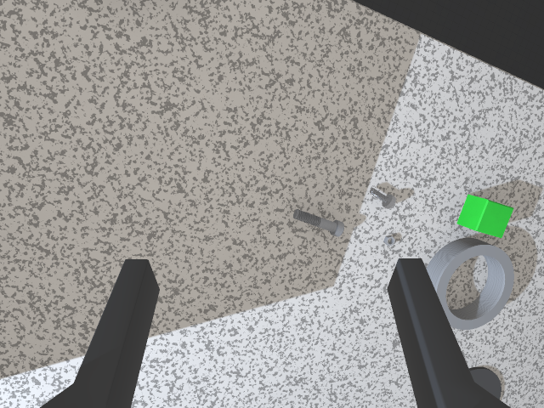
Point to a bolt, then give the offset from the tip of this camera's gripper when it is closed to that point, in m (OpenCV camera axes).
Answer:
(385, 199), offset (0.113, -0.026, 0.263)

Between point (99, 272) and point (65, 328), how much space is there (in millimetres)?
60

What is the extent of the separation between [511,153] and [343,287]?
23.6cm

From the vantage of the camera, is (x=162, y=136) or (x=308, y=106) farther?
(x=308, y=106)

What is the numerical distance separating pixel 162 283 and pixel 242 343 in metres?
0.105

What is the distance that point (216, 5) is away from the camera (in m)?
0.307

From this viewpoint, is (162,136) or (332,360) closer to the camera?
(162,136)

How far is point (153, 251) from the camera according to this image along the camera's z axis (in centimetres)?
33.9

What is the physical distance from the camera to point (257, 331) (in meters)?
0.383

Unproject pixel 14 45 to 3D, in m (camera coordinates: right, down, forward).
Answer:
(-0.191, -0.118, 0.280)

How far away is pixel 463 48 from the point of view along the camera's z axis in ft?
3.861

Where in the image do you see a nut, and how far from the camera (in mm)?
(391, 241), 396 mm

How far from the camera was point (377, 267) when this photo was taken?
40.1 cm

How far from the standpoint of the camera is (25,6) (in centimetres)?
27.6

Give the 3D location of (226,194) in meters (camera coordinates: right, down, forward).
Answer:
(-0.042, -0.009, 0.344)

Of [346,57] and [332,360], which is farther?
[332,360]

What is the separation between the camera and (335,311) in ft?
1.314

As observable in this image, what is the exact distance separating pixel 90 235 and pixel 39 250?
0.042m

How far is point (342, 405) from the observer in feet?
1.415

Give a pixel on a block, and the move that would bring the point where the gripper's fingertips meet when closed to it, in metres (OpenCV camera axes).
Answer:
(484, 216), offset (0.218, -0.008, 0.274)
